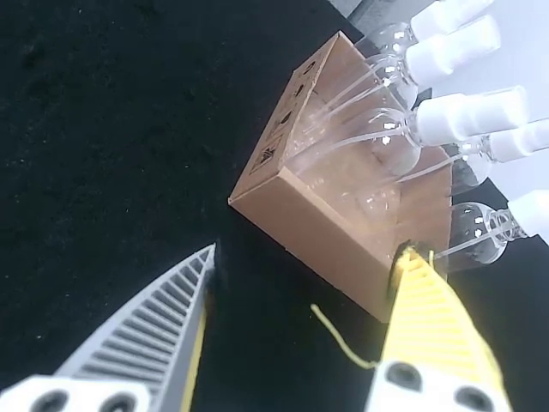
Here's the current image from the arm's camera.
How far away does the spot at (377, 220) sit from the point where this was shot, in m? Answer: 0.330 metres
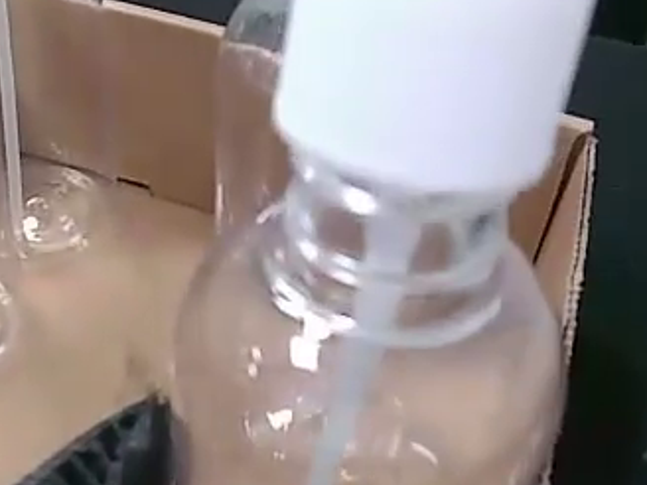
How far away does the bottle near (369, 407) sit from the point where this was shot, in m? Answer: 0.095 metres
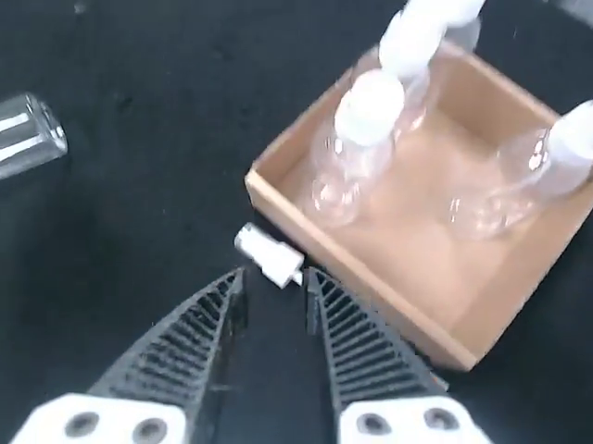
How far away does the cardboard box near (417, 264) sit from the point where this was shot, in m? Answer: 0.269 metres
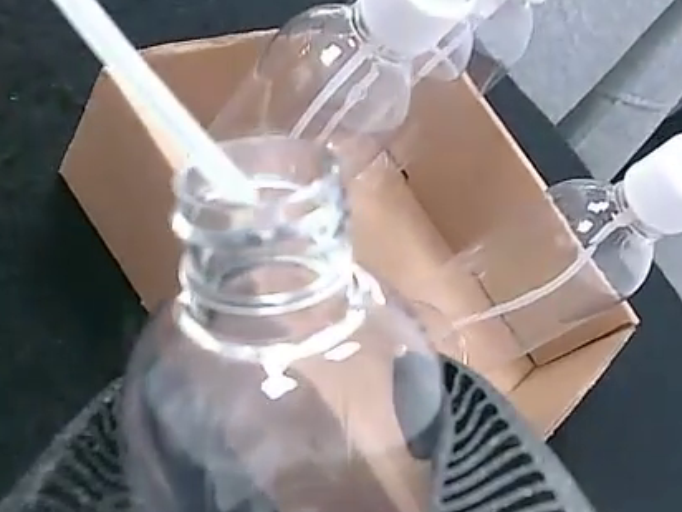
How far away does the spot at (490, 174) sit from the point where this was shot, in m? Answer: 0.308 metres
